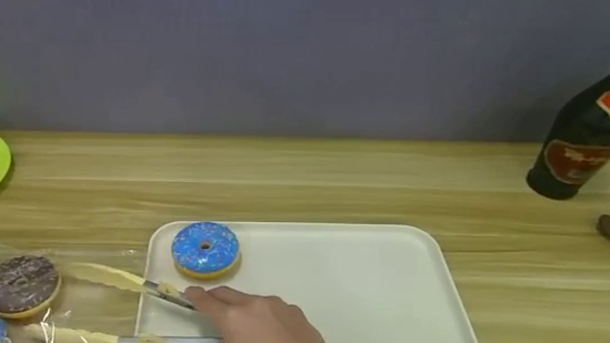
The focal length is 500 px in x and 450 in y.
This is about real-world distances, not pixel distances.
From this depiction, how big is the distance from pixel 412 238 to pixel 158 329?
0.287m

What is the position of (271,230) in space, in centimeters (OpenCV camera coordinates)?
(-3.8, 7.2, 55.7)

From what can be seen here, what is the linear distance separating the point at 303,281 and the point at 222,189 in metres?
0.162

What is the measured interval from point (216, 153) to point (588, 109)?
413 mm

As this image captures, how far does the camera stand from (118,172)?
59.1 centimetres

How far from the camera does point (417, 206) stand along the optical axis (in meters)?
0.618

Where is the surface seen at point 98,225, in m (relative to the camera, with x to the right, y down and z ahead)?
(-0.230, 0.067, 0.530)

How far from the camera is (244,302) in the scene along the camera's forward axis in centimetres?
39.0

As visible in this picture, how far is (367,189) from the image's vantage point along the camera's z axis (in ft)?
2.056

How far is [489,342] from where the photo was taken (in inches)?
19.31

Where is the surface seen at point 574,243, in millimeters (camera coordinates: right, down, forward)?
(286, 86, 603)

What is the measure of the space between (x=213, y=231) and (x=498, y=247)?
1.002ft

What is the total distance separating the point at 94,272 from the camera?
45.0 centimetres

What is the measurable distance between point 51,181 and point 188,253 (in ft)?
0.728

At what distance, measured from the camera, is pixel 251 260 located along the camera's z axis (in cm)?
52.5

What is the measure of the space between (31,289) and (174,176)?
0.732 ft

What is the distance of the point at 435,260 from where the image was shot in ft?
1.805

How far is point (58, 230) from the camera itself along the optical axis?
20.25 inches
